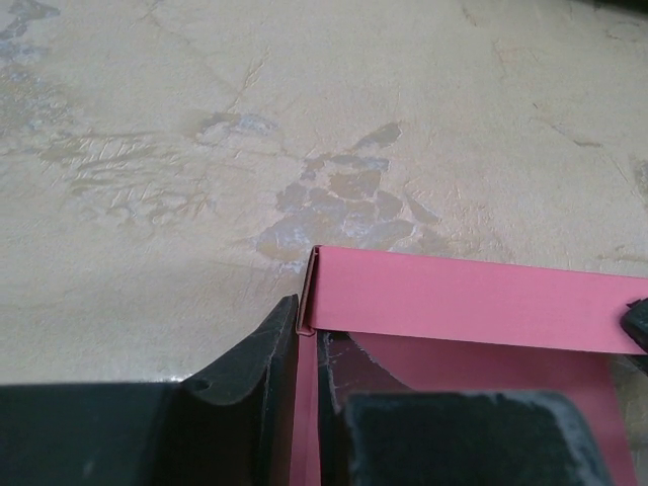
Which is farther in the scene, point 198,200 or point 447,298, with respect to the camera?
point 198,200

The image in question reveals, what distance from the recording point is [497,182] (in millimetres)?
227

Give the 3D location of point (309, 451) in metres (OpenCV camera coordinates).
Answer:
(-0.009, 0.083, 0.159)

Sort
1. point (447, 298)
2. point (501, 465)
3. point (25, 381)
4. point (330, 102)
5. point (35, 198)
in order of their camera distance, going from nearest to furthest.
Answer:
point (501, 465) < point (447, 298) < point (25, 381) < point (35, 198) < point (330, 102)

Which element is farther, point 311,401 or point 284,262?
point 284,262

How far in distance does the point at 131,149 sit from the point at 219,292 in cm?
9.9

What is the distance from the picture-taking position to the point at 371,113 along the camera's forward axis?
242 millimetres

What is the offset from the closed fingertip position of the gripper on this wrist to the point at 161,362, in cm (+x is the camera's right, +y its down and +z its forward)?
(-6.5, 2.6, 2.2)

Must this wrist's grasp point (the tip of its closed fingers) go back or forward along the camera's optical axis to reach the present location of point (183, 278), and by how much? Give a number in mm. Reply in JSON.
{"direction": "forward", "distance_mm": 39}

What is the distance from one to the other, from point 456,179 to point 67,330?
0.687 ft

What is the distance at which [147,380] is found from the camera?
0.17 m

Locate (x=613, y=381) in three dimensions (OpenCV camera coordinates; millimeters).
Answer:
(133, 63, 183)

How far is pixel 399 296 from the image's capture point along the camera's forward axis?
10.7 cm

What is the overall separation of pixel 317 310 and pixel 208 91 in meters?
0.19

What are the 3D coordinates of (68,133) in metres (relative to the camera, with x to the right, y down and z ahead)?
(-0.146, -0.063, 0.217)

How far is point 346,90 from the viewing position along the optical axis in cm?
24.9

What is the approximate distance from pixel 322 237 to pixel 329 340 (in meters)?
0.10

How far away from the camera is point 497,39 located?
0.28 metres

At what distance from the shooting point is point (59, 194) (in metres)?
0.20

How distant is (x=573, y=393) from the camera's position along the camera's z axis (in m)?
0.18

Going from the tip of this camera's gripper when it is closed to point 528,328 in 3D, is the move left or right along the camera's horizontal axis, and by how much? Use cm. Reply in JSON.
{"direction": "right", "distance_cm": 6.2}

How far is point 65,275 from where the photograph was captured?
183mm

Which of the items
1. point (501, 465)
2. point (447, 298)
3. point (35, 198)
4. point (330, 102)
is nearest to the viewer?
point (501, 465)

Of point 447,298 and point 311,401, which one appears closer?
point 447,298

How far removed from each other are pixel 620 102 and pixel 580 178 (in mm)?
81

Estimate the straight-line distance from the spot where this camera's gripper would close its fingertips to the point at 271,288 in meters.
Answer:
0.04
